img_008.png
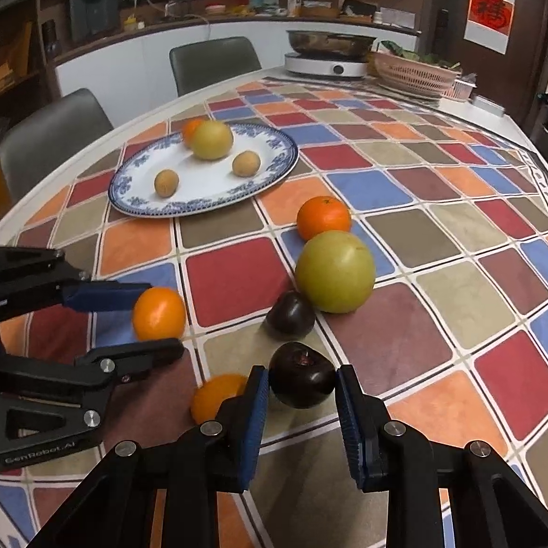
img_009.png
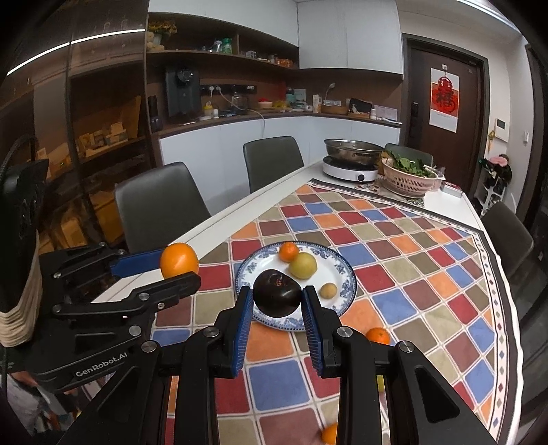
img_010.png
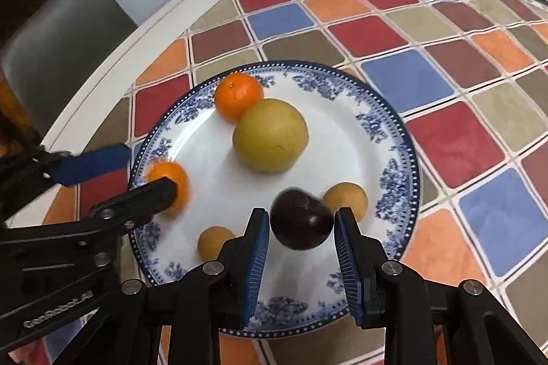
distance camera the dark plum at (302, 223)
11.4 cm
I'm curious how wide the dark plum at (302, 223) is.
2.9 cm
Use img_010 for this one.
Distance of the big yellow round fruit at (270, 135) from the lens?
16.9 cm
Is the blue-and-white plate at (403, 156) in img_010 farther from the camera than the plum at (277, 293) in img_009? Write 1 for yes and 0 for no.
1
